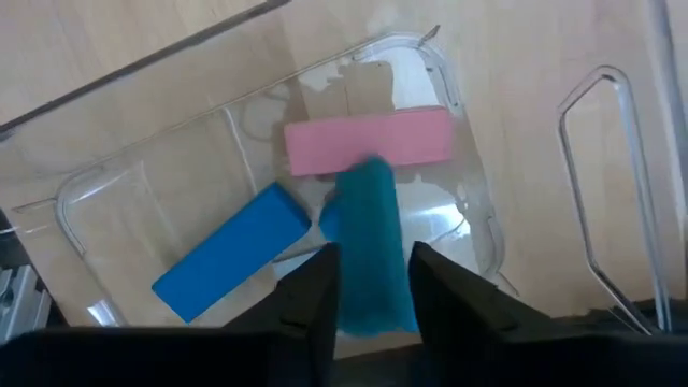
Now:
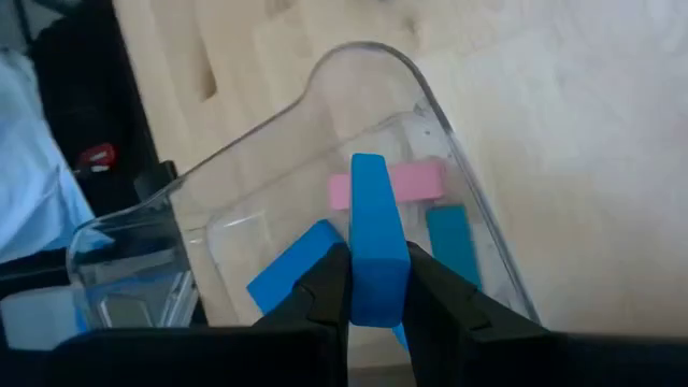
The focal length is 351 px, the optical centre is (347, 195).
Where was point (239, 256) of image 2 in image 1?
[123, 240]
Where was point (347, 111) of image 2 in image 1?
[308, 23]
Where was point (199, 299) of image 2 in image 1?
[54, 305]
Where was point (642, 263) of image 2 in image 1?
[634, 232]
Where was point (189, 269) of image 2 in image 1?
[28, 263]
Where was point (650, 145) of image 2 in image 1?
[673, 107]
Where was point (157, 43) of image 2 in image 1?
out of view
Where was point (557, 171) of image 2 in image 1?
[575, 131]
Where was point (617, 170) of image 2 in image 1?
[635, 133]
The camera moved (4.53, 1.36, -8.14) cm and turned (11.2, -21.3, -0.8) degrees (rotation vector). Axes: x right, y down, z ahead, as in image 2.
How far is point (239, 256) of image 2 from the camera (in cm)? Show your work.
In image 1: (123, 240)
Lens distortion: small
Without the rotation = (123, 240) rotated by (-11.2, 21.3, 0.8) degrees = (271, 299)
Parallax in y = 299 − 256 = 43 px
Pixels from centre = 299 − 195 = 104 px
Depth = (focal length × move down − pixels from centre × move ahead) ÷ parallax = (351 × 1.36 − 104 × (-8.14)) ÷ 43 = (477.36 − (-846.56)) ÷ 43 = 1323.92 ÷ 43 = 30.8 cm
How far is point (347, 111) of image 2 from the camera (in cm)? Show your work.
In image 1: (308, 23)
Lens distortion: small
Without the rotation = (308, 23) rotated by (-11.2, 21.3, 0.8) degrees = (441, 99)
Parallax in x = 441 − 347 = 94 px
Pixels from centre = 441 − 347 = 94 px
Depth = (focal length × move right − pixels from centre × move ahead) ÷ parallax = (351 × 4.53 − 94 × (-8.14)) ÷ 94 = (1590.03 − (-765.16)) ÷ 94 = 2355.19 ÷ 94 = 25.1 cm
